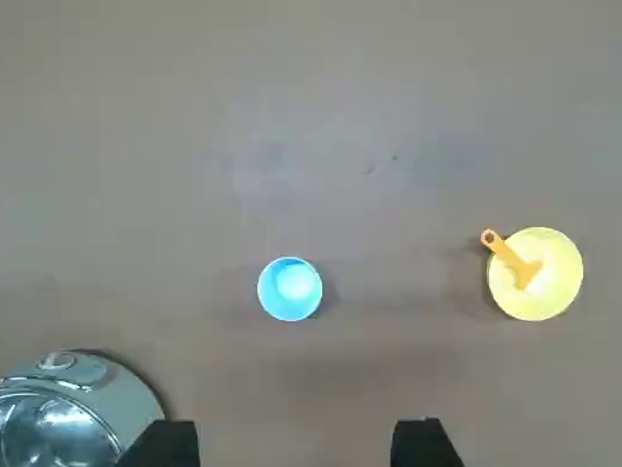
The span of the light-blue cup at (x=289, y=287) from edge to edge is 3.2 inches.
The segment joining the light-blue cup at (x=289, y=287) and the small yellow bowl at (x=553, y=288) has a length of 13.8 inches.
